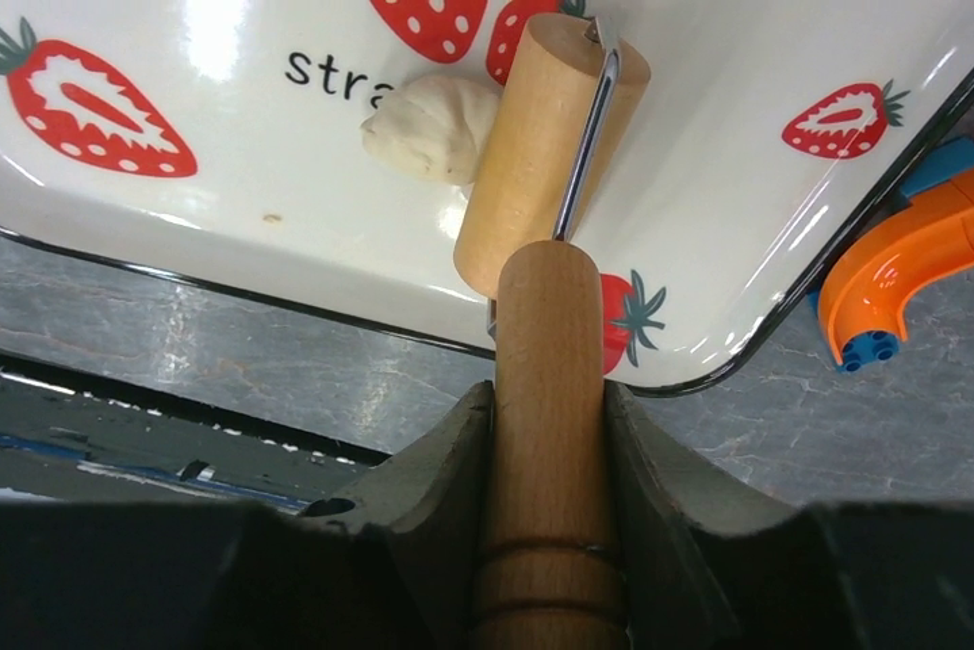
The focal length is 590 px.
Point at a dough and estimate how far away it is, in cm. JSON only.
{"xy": [429, 125], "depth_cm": 20.6}
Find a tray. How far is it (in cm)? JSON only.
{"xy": [181, 169], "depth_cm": 23.0}
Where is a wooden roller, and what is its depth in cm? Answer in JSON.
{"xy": [532, 142], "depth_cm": 17.7}
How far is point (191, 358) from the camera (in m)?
0.304
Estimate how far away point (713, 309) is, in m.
0.295
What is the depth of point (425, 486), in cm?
8.2
